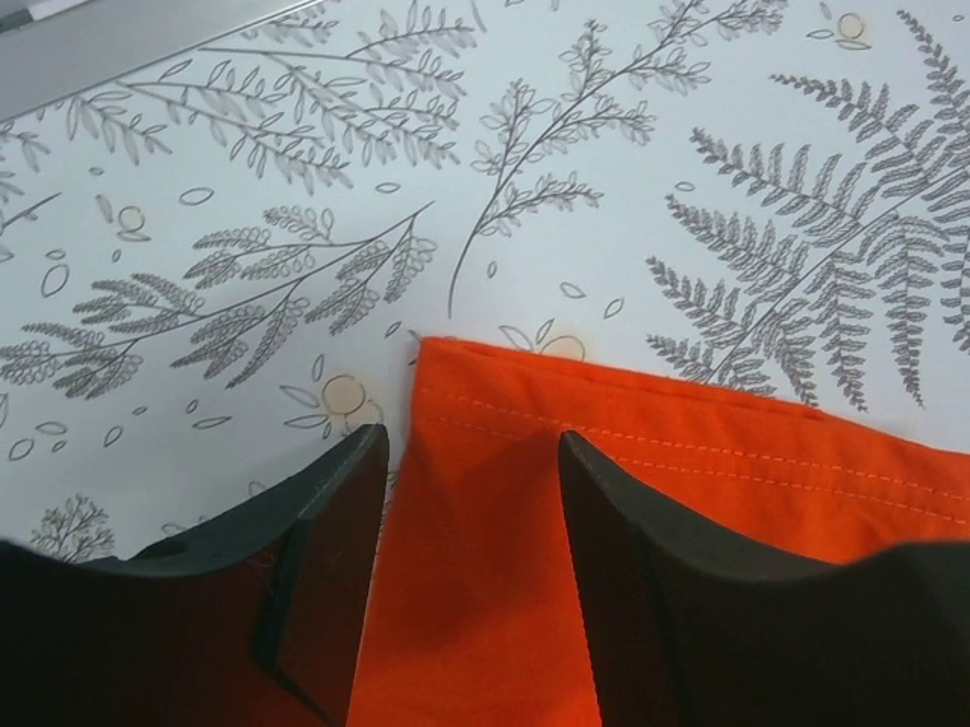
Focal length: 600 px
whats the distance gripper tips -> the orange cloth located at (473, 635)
5.3 cm away.

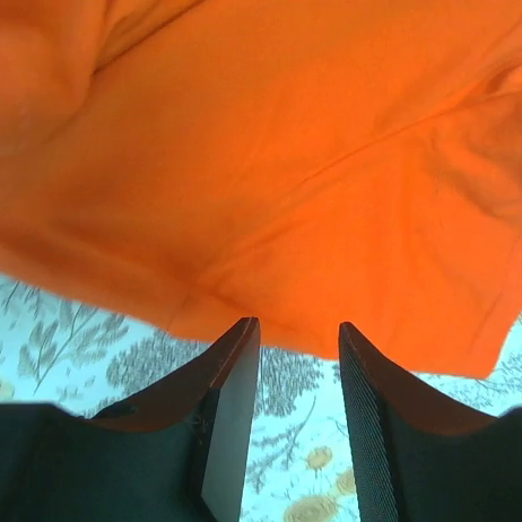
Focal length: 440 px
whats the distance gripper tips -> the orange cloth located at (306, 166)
8.3 cm away.

